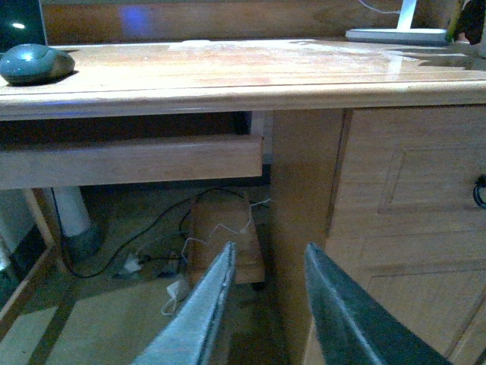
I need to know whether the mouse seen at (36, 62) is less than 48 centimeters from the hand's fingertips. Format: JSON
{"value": true}
